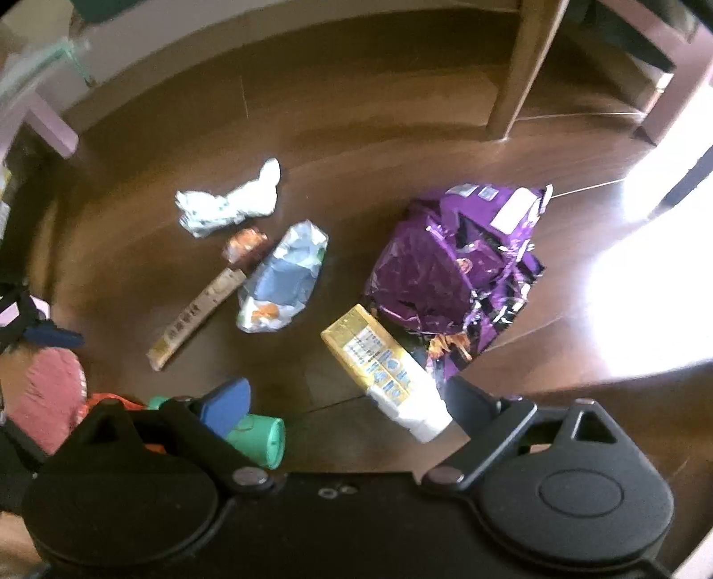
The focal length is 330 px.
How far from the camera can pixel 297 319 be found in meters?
0.34

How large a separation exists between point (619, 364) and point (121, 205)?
28.63 inches

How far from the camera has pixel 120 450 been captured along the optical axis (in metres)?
0.06

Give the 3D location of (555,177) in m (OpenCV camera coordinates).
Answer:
(0.276, -0.168, 0.363)

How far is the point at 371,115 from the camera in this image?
1.346 ft

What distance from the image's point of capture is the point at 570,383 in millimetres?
294

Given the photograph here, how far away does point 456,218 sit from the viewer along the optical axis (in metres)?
0.29

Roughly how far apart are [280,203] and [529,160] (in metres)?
0.34

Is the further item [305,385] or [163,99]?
[163,99]

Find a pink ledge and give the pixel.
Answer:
[48, 124]

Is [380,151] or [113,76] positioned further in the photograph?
[113,76]

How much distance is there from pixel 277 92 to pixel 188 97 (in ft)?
0.63

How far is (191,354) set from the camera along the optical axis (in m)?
0.34

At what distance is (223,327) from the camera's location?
342mm

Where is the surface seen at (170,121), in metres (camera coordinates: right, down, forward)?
(-0.320, -0.318, 0.457)

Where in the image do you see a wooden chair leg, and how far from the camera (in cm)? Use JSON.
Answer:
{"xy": [512, 67], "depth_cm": 27.3}

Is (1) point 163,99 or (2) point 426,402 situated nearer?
(2) point 426,402

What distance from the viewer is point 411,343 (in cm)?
30.6

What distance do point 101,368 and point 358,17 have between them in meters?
0.79

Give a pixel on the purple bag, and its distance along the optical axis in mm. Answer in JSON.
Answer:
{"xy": [459, 267], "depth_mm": 267}
